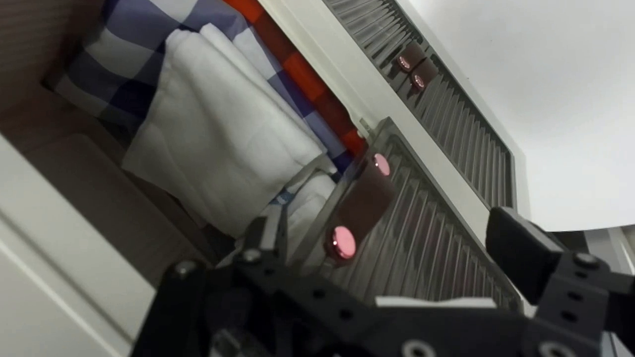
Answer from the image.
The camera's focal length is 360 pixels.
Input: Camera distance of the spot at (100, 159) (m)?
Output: approx. 0.397 m
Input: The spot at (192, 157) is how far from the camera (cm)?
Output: approx. 34.5 cm
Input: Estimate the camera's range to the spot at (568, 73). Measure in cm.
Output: approx. 48.9 cm
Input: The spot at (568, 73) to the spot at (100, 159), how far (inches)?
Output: approx. 23.3 in
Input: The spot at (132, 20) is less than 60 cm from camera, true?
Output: yes
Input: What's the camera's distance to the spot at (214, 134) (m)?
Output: approx. 0.315 m
